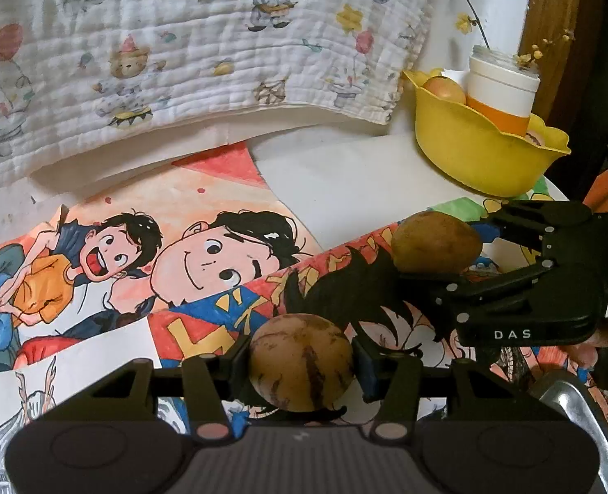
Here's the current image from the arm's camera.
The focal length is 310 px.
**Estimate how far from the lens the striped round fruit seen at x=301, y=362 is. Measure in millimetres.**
about 115 millimetres

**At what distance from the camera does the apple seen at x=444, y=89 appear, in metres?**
about 0.275 metres

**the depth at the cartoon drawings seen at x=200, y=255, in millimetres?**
about 225 millimetres

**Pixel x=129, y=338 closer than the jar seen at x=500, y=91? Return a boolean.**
true

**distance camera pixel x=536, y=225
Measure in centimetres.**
about 16.8 centimetres

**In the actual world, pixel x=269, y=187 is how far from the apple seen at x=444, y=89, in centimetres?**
about 22.1 centimetres

